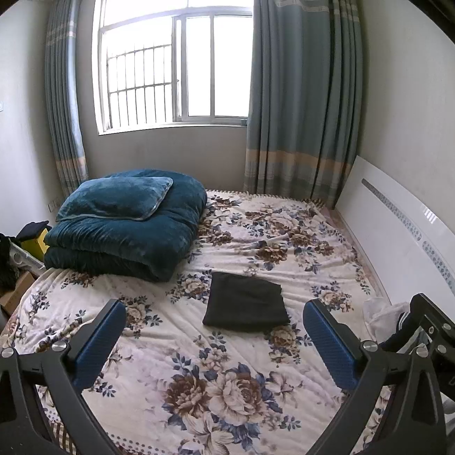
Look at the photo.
- Measured side to side, is the black garment at (244, 303) larger than 20 cm?
= yes
- As seen in the photo, which lies farther from the camera: the floral blanket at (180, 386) or the black garment at (244, 303)?
= black garment
